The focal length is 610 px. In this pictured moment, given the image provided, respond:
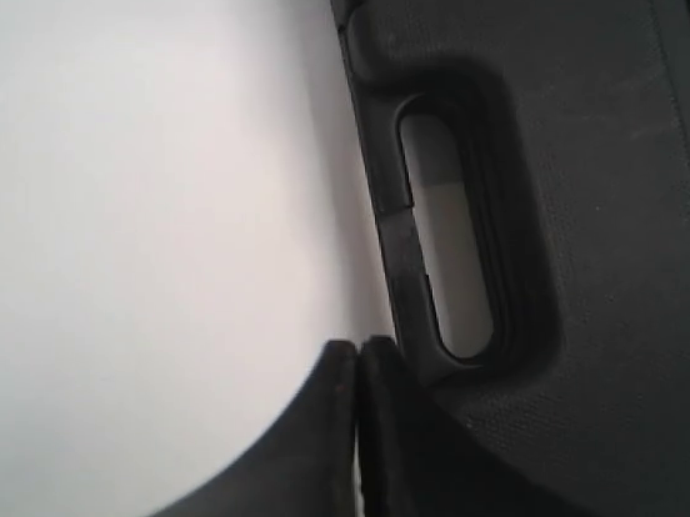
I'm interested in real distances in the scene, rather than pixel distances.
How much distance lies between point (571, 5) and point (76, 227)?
20.4 centimetres

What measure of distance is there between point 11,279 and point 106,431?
2.84 inches

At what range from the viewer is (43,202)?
254 mm

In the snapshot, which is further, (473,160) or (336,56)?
(336,56)

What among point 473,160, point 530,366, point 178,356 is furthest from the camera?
point 178,356

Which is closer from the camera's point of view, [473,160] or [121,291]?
[473,160]

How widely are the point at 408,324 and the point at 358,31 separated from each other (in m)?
0.102

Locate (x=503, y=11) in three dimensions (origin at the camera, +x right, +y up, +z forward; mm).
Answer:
(53, 82, 204)

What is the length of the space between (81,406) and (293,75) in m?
0.158

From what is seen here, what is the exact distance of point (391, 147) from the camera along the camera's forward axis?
0.729 ft

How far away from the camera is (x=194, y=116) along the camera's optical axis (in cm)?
25.7

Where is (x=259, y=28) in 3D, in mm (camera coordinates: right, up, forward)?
(-36, 98, 260)

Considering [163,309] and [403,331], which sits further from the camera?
[163,309]

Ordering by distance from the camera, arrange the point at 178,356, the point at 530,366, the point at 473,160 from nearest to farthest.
the point at 530,366, the point at 473,160, the point at 178,356

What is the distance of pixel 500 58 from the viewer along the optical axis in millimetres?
203

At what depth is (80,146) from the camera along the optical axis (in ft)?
0.839

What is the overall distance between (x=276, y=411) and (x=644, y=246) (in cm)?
14.7

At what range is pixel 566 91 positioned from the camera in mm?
202

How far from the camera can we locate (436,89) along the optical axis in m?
0.217

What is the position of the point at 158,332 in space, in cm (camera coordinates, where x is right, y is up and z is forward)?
(-7.5, -3.0, 24.9)

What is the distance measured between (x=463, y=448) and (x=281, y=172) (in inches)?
7.51

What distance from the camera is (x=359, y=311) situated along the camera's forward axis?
249 millimetres

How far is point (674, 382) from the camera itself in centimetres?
19.4
